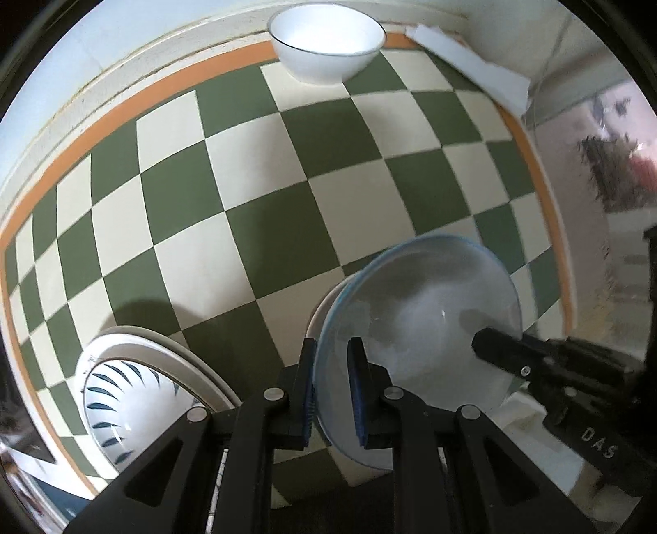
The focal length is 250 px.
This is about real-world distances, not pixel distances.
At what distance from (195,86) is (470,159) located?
0.32 meters

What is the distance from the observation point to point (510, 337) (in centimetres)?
10.5

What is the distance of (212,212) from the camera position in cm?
19.3

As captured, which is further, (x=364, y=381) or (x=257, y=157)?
(x=257, y=157)

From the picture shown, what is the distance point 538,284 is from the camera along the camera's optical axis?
24.7 cm

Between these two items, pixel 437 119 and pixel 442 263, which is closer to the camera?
pixel 442 263

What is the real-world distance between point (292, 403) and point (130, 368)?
182 mm

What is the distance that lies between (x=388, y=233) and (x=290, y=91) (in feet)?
0.57

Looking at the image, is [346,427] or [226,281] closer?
[346,427]

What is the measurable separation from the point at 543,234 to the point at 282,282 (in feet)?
1.12

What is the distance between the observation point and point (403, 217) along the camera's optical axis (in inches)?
8.53

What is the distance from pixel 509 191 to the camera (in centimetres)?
23.8

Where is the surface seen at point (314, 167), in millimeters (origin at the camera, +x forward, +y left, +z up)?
(205, 14, 96)

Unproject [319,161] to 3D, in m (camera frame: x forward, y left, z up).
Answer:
(0.205, 0.009, 0.103)

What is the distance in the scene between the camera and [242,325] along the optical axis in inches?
7.79

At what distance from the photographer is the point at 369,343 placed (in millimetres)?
157

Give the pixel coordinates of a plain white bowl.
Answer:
(326,44)

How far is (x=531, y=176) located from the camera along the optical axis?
0.25 meters
